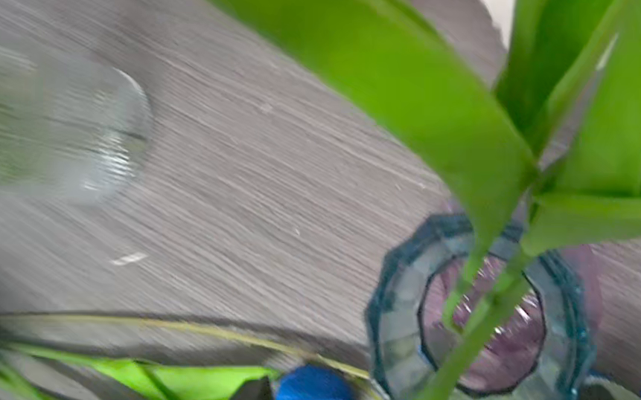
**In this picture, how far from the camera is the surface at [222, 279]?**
337 mm

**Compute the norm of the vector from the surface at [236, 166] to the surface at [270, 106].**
41 mm

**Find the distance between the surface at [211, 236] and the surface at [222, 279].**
27 mm

